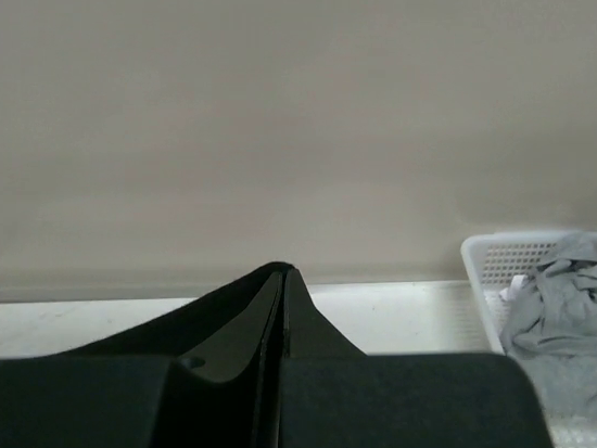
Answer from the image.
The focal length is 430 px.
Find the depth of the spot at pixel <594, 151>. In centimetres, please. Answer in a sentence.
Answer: The distance between the lens and the spot at pixel <594, 151> is 54.6 cm.
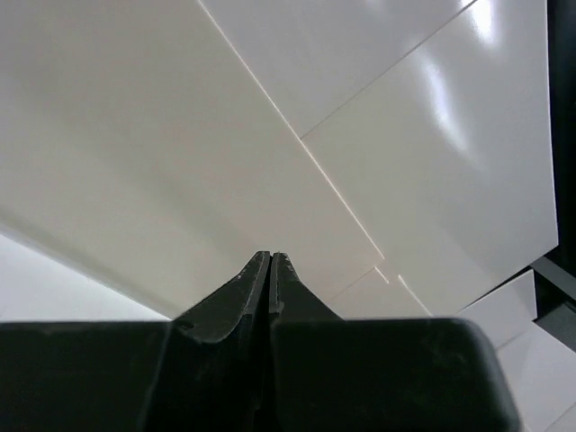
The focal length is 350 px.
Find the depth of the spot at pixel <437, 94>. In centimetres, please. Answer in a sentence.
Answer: The distance between the lens and the spot at pixel <437, 94> is 74.6 cm.
